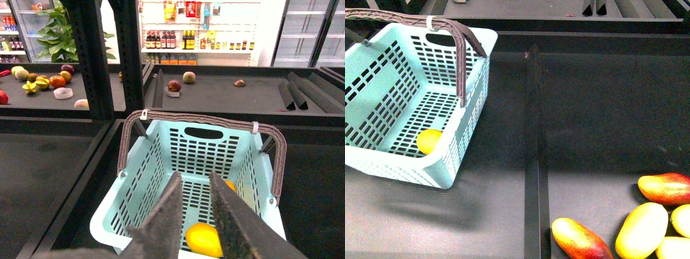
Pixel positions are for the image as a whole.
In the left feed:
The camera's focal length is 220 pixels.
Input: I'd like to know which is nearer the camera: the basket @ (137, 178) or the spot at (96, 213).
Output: spot at (96, 213)
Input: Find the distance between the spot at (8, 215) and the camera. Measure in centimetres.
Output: 54.5
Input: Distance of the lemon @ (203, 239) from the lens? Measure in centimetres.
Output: 41.5
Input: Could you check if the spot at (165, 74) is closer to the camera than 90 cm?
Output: No.
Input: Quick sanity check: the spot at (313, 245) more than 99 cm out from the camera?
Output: No.
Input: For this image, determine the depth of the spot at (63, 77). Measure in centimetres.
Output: 135.6
